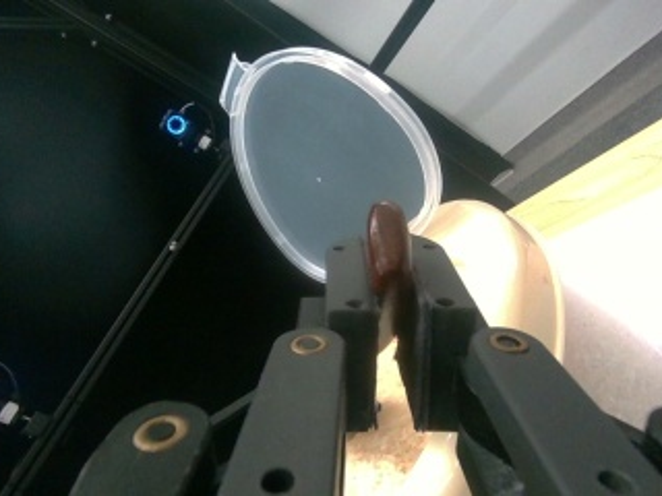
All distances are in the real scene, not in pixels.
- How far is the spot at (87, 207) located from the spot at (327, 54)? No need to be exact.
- Approx. 1.2 m.
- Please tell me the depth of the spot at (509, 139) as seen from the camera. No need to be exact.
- Approx. 2.0 m.
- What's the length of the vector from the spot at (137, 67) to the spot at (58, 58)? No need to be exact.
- Approx. 0.2 m.
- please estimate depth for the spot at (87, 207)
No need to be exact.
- Approx. 1.2 m.
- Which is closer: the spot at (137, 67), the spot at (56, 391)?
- The spot at (56, 391).
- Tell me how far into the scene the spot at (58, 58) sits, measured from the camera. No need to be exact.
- Approx. 1.3 m.
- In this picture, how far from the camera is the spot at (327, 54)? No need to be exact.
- Approx. 0.2 m.
